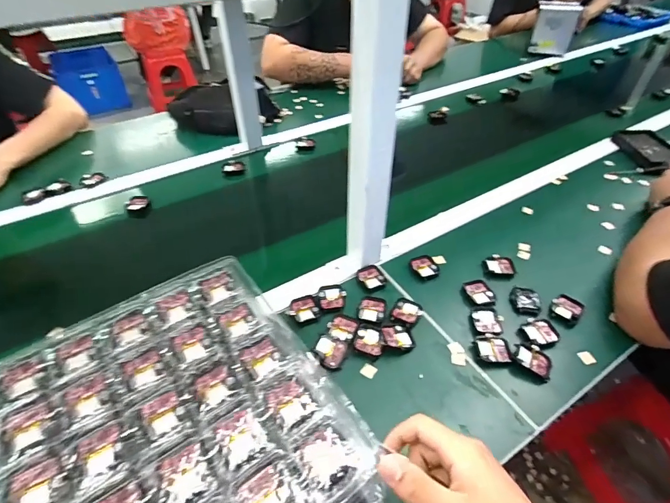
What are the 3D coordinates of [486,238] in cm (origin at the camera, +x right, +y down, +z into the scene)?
(26.6, -2.2, 66.1)

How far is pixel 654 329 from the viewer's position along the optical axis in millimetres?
477

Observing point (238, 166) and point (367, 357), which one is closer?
point (367, 357)

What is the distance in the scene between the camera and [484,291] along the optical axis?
0.552 meters

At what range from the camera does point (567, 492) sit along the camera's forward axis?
103.8 cm

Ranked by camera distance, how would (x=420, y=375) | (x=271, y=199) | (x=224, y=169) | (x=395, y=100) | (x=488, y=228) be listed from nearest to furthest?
(x=395, y=100)
(x=420, y=375)
(x=488, y=228)
(x=224, y=169)
(x=271, y=199)

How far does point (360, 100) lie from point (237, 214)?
26.85 inches

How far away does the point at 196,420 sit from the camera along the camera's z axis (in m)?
0.318

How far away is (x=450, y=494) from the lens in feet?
0.849

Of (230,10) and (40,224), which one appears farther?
(40,224)

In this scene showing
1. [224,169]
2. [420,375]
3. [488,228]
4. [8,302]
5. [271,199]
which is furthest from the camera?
[8,302]

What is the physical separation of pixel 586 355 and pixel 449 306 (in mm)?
178

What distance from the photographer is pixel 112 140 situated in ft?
3.211

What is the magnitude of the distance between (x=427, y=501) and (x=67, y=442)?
289 mm

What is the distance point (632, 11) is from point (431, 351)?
204.7 cm

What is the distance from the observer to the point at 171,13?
7.567ft

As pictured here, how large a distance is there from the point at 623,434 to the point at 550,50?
123.1cm

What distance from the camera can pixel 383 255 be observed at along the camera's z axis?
61.1 centimetres

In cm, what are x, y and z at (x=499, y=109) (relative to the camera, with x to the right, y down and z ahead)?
(53.7, -46.2, 123.5)

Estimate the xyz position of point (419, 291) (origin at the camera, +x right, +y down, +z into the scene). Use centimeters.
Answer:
(12.6, 6.0, 56.6)

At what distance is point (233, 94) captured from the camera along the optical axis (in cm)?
78.8

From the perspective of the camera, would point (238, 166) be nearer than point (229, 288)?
No

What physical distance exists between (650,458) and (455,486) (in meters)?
1.200
